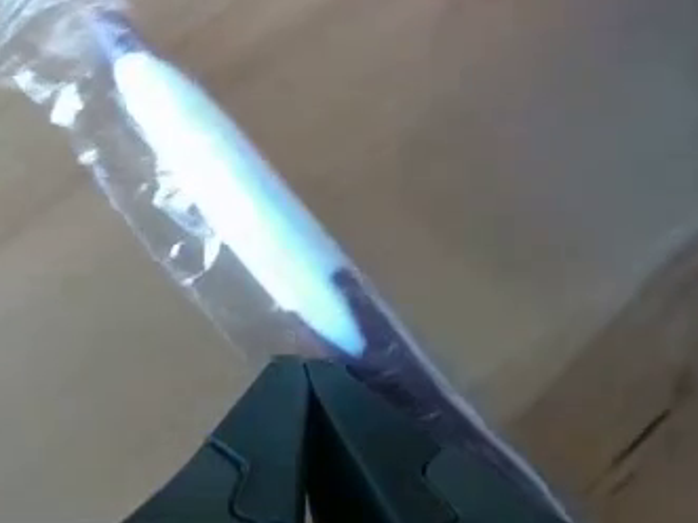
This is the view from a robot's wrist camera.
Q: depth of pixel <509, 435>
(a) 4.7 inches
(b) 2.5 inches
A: (a) 4.7 inches
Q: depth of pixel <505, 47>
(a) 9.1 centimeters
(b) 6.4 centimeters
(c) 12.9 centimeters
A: (c) 12.9 centimeters
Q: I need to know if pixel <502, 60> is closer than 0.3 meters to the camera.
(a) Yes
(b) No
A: (a) Yes
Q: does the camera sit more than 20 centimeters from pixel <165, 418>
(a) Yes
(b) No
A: (b) No
